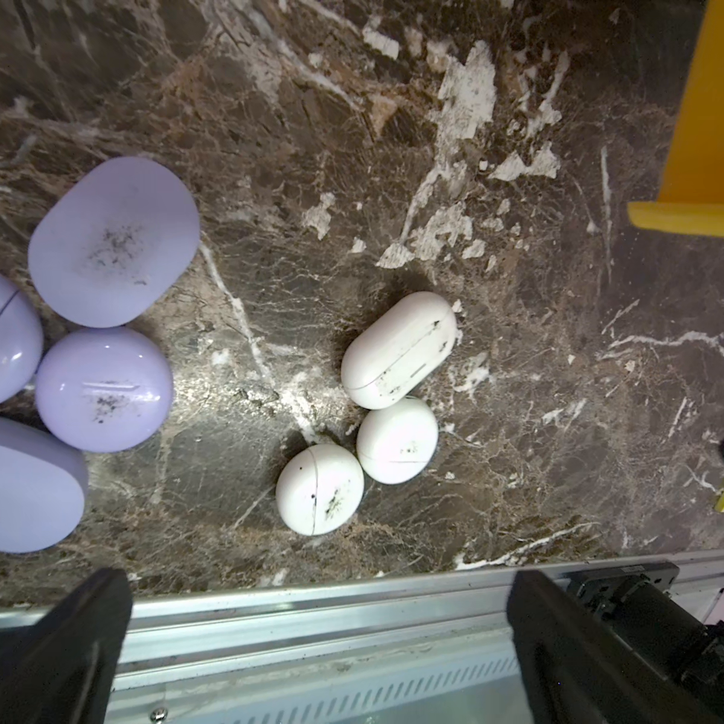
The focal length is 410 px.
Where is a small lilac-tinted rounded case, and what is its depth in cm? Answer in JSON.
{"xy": [116, 237], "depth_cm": 13.2}
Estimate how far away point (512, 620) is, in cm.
9.8
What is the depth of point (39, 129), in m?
0.14
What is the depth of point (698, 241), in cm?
29.5
